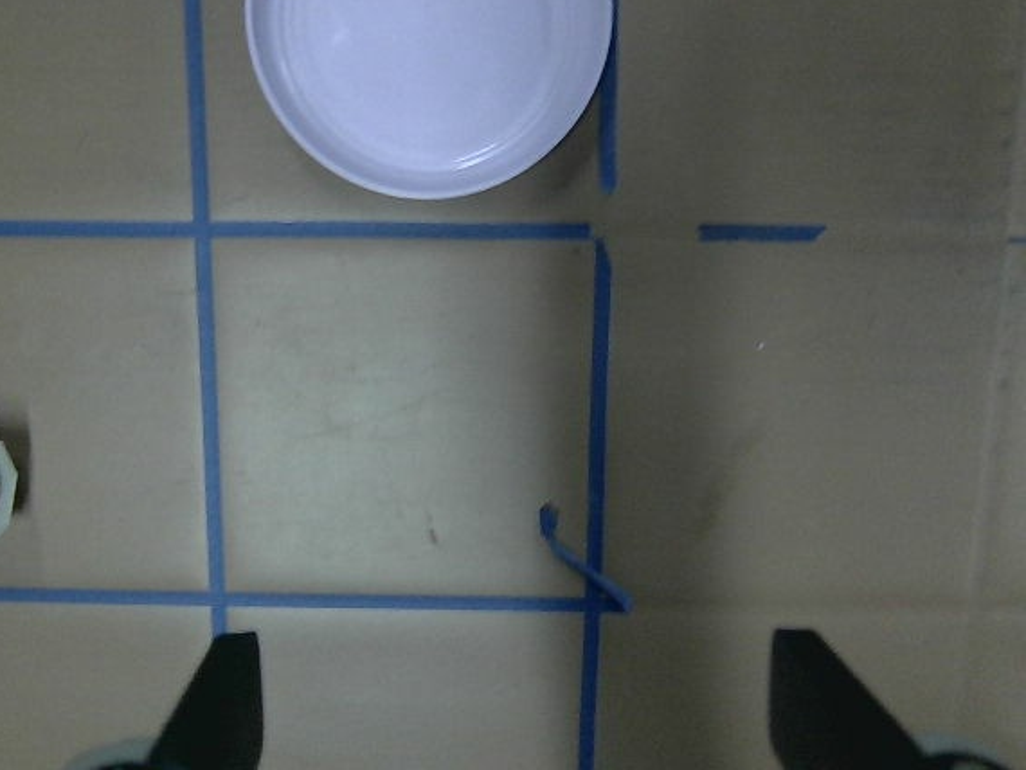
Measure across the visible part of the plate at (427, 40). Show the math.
Real span: about 19.7 cm
Opposite edges: (251, 53), (605, 53)
Span in pixels = 605 - 251 = 354 px
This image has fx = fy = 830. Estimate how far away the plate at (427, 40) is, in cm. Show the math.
Depth = focal length * real span / span in pixels = 830 * 19.7 / 354 = 46.2 cm
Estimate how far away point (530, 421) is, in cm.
51.5
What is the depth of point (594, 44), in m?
0.46
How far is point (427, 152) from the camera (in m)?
0.49
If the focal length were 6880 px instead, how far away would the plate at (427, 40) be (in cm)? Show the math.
Depth = focal length * real span / span in pixels = 6880 * 19.7 / 354 = 382.9 cm
